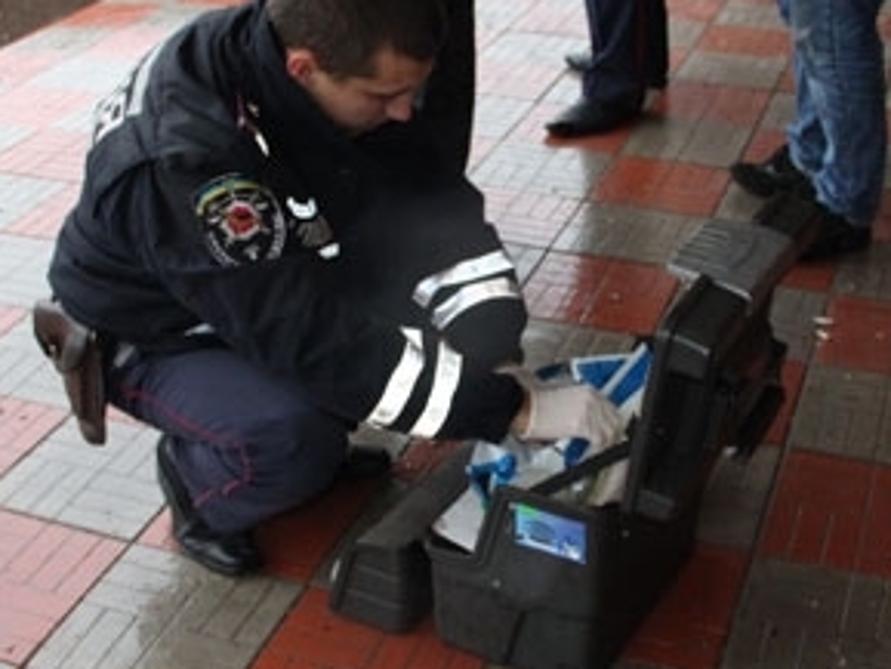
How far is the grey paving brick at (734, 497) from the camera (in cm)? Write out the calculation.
Edges: (765, 446), (738, 549)
Physical size ~ 22.7 cm
Size in the image = sqrt((765 - 738)**2 + (549 - 446)**2) = 106 px
Focal length ~ 1440 px
Distance from the camera = focal length * physical size / size in the image = 1440 * 22.7 / 106 = 308.4 cm
